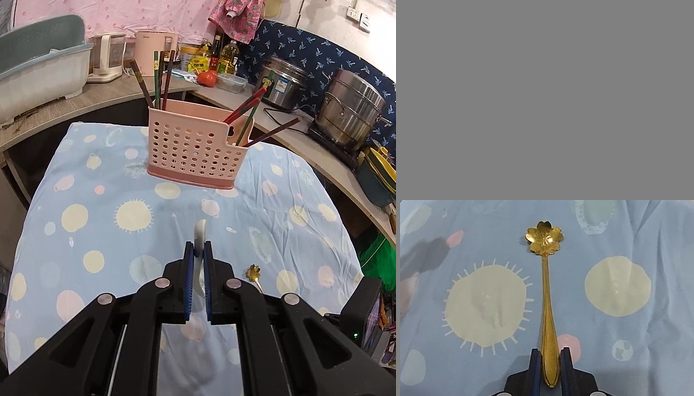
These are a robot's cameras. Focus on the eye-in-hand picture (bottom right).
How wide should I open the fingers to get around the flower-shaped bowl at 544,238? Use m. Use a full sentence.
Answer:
Edge to edge, the flower-shaped bowl at 544,238 spans 0.026 m.
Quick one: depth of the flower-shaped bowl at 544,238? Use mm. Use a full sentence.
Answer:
The flower-shaped bowl at 544,238 is at a depth of 162 mm.
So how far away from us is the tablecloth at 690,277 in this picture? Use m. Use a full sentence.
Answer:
The estimated depth of the tablecloth at 690,277 from the camera is 0.140 m.
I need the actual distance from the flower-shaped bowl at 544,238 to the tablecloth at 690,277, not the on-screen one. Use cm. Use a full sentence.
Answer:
The real-world distance between the flower-shaped bowl at 544,238 and the tablecloth at 690,277 is approximately 11.7 cm.
